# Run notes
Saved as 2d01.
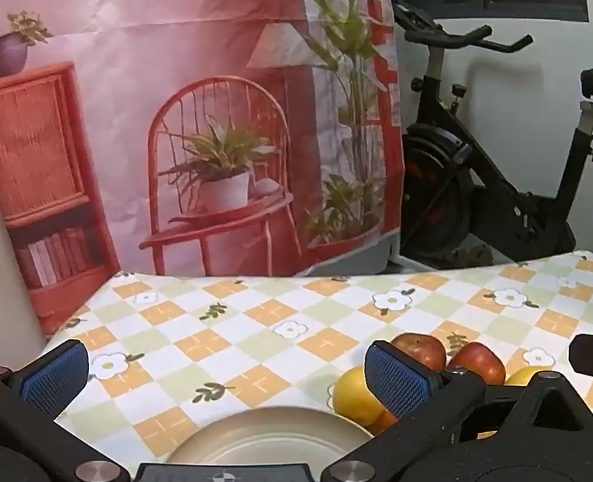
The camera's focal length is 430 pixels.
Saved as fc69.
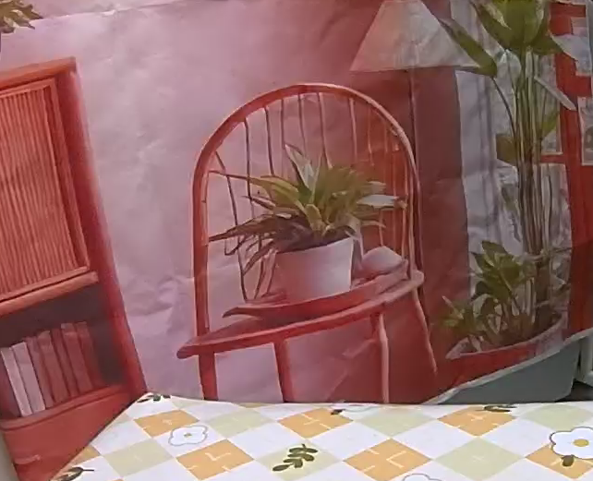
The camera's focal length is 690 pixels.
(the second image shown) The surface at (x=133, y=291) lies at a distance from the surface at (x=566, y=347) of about 983 millimeters.
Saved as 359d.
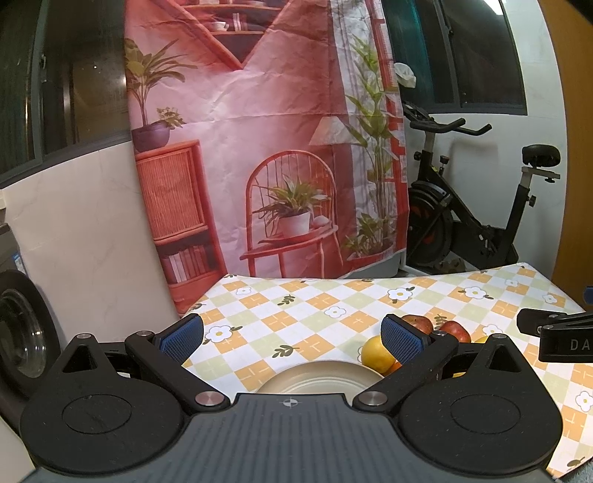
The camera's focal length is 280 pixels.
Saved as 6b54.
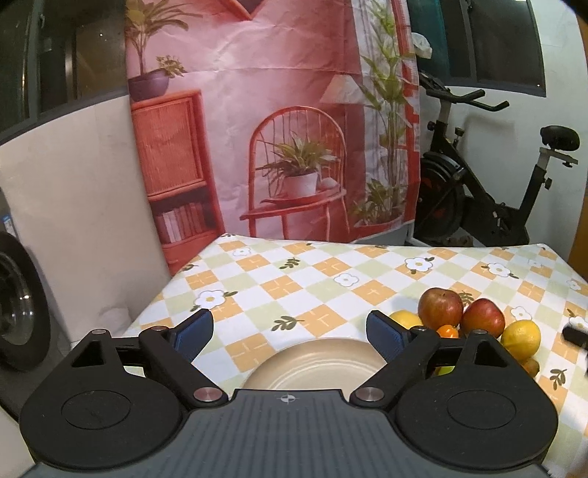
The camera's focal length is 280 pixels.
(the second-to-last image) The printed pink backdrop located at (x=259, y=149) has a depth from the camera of 932 millimeters.
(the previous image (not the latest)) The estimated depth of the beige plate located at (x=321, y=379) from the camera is 376 millimeters.
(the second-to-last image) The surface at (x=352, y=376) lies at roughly 366 millimeters from the camera.
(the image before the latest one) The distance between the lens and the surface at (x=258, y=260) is 1051 millimeters.
